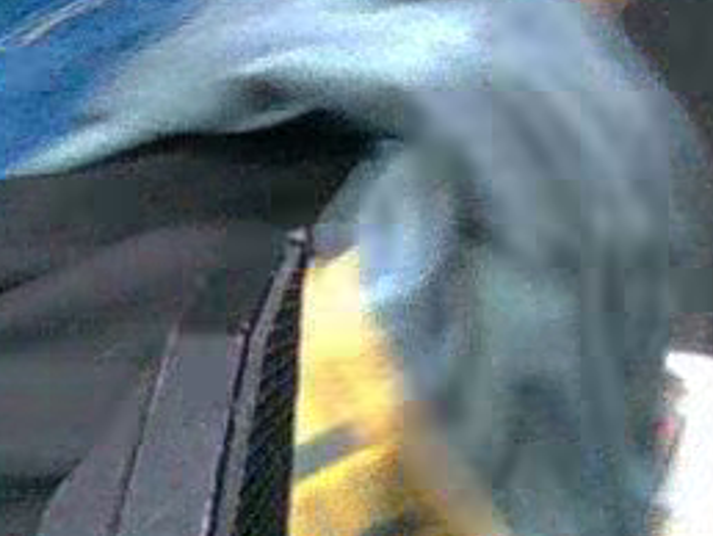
Question: Looking at this photo, what's the depth of the spot at (379, 200)?
A) 4 inches
B) 1 inch
C) 7 inches
D) 2 inches
Answer: C

Question: How far off is the spot at (388, 277) from whoever took this picture?
A) 14 inches
B) 7 inches
Answer: B

Question: Checking: how far is the spot at (534, 504) from my camera right now?
A) 8 inches
B) 14 inches
Answer: A

Question: is the spot at (377, 192) closer than 3 inches to the camera
A) Yes
B) No
Answer: B

Question: Distance of the spot at (664, 261) from the lens?
A) 8 inches
B) 4 inches
Answer: A

Question: What distance separates the spot at (252, 111) from the camera?
A) 8 inches
B) 5 inches
Answer: A

